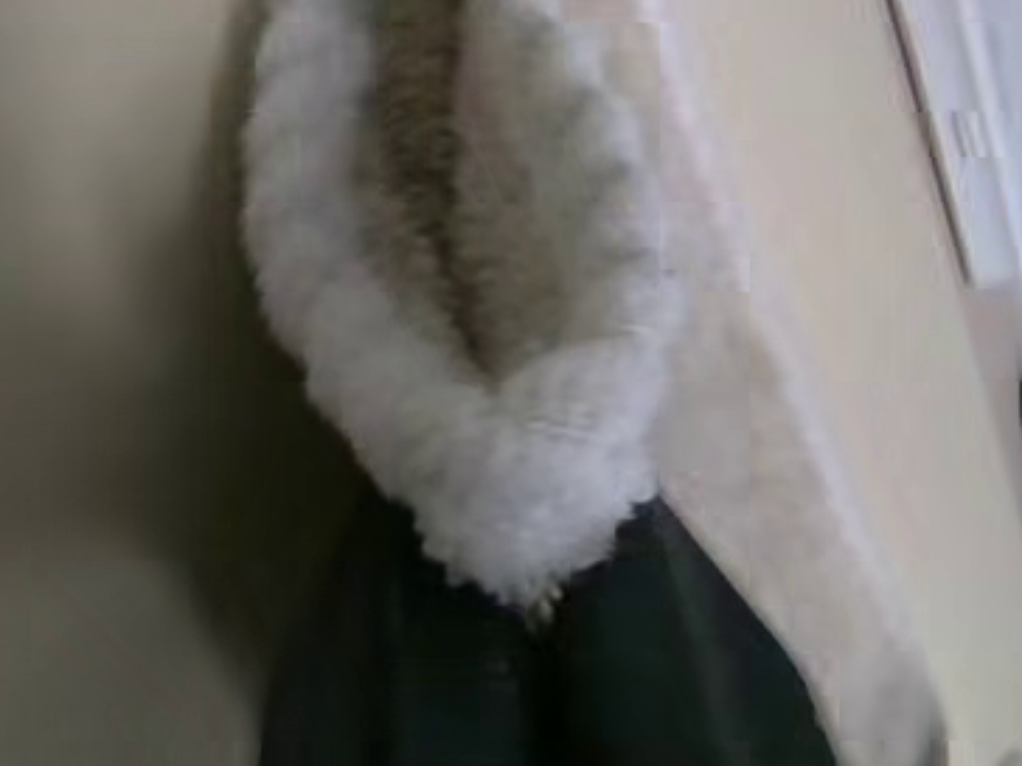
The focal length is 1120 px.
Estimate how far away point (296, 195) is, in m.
0.082
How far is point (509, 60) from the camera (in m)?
0.086
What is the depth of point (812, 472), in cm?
18.4
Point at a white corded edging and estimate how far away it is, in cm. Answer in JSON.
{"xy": [518, 464], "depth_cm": 6.5}
